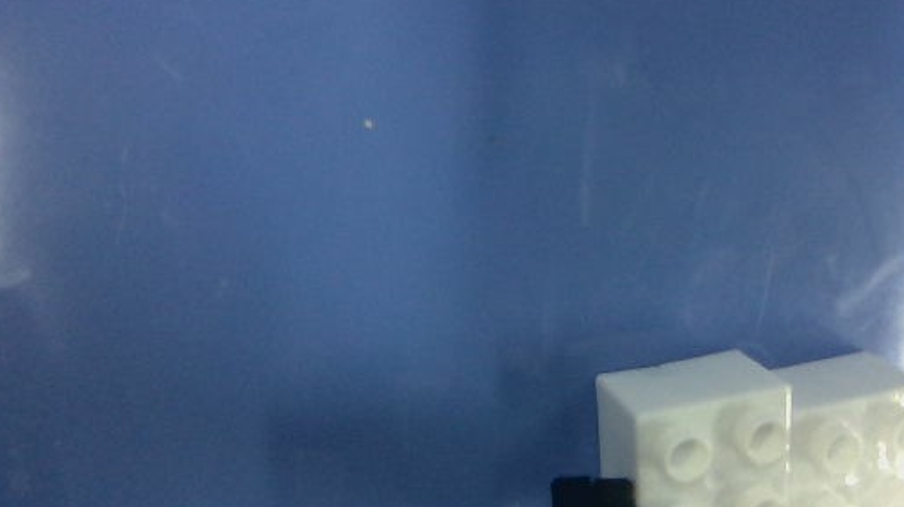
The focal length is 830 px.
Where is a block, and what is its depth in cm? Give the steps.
Location: (694, 431)
Edge pixels: (602, 475), (787, 441)
Size in pixels = sqrt((787 - 602)^2 + (475 - 441)^2) = 188 px
True size ≈ 3.6 cm
Depth = focal length * true size / size in pixels = 830 * 3.6 / 188 = 15.9 cm
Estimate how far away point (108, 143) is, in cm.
12.9
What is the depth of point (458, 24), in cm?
14.1
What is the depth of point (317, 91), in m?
0.137
